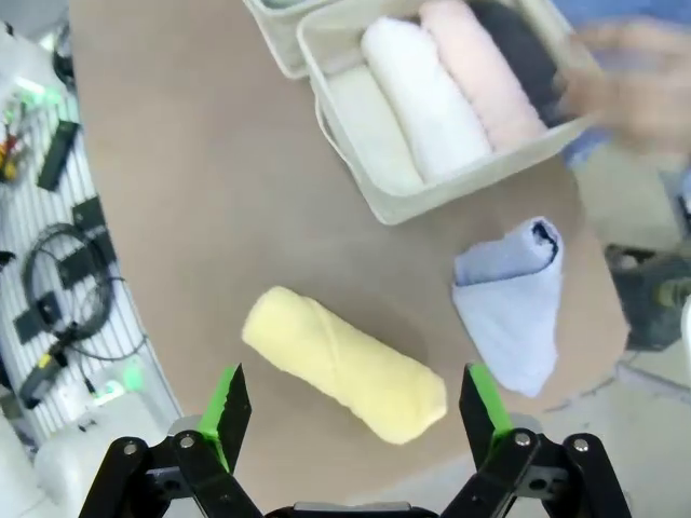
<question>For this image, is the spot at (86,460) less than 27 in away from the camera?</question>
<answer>Yes.</answer>
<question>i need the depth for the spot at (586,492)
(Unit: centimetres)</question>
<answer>Approximately 6.9 cm.</answer>
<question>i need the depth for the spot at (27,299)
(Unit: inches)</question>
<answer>Approximately 23.7 in.</answer>
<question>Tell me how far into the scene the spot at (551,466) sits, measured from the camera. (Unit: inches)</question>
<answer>Approximately 3.3 in.</answer>
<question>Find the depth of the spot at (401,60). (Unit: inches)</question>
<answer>Approximately 15.2 in.</answer>
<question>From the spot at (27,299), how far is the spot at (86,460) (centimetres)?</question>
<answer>Approximately 40.5 cm.</answer>
